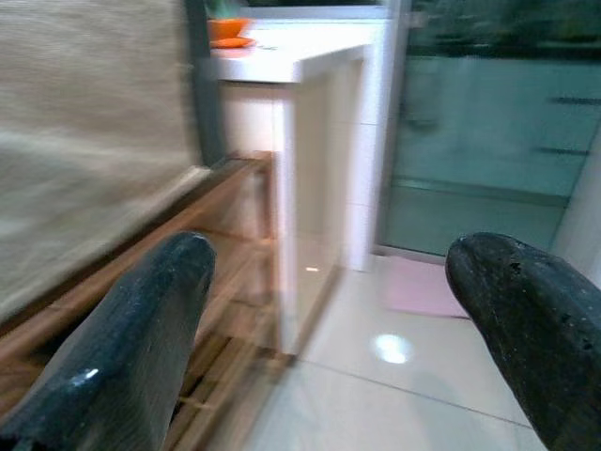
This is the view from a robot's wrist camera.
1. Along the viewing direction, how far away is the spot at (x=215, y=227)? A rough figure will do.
68 centimeters
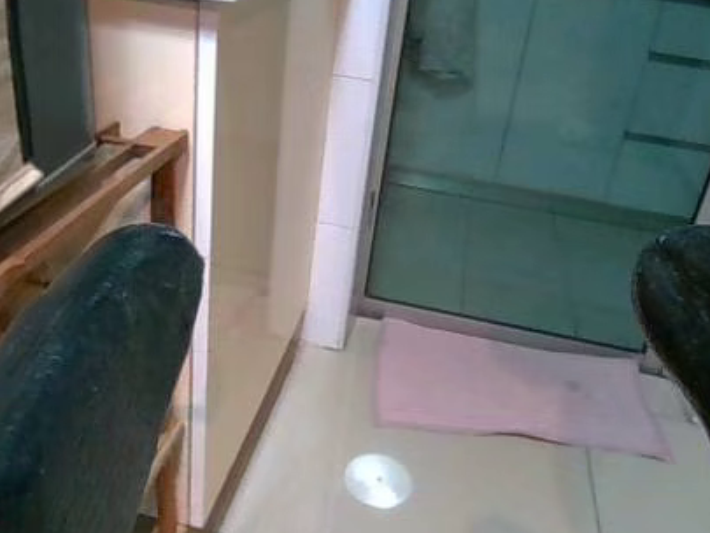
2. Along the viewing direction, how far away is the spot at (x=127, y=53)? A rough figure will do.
63 centimeters
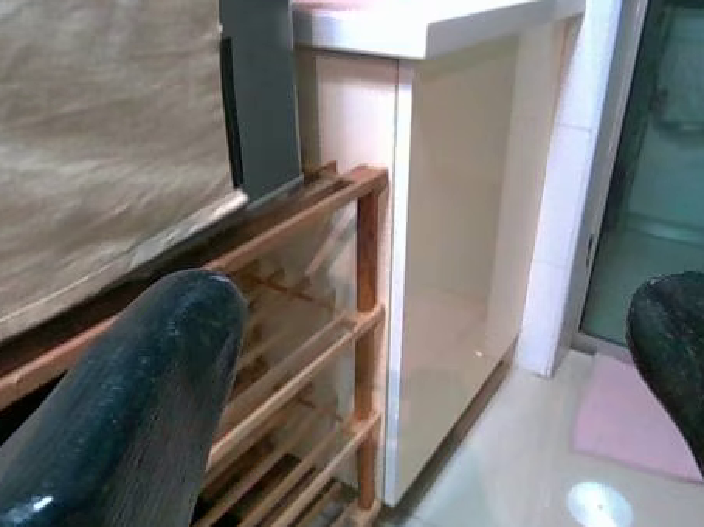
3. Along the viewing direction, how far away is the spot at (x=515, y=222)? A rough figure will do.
104 centimeters
